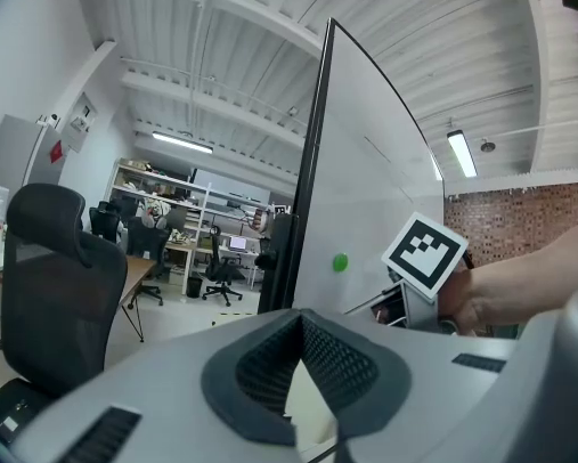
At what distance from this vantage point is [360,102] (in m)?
0.331

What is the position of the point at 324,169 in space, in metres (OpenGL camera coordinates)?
(0.057, 0.101, -0.264)

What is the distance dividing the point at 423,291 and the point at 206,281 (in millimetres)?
3718

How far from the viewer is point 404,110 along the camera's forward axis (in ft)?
1.702

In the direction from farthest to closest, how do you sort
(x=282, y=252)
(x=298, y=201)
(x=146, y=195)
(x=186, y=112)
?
(x=146, y=195) → (x=186, y=112) → (x=298, y=201) → (x=282, y=252)

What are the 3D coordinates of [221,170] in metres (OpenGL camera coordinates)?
(-1.747, 1.557, -4.146)

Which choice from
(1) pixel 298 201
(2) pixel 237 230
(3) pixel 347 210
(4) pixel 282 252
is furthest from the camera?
(2) pixel 237 230

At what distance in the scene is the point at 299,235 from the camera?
0.776ft

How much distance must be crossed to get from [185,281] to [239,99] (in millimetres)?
2990

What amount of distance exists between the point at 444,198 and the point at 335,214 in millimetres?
1275

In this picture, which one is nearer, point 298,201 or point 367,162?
point 298,201

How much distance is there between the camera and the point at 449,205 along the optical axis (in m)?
2.755

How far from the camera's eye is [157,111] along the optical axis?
2.469 m

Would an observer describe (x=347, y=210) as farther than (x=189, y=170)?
No

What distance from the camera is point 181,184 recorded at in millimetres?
3374

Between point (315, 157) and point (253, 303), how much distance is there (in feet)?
10.694

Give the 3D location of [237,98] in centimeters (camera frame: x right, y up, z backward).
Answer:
(-81.8, 202.9, -218.6)

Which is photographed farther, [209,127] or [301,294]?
[209,127]

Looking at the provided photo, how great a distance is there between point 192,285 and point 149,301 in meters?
0.701

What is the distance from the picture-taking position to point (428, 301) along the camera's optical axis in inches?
5.41

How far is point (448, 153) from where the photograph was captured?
220.4cm

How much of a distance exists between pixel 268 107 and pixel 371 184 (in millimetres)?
2757

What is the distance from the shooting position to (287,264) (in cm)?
22.0
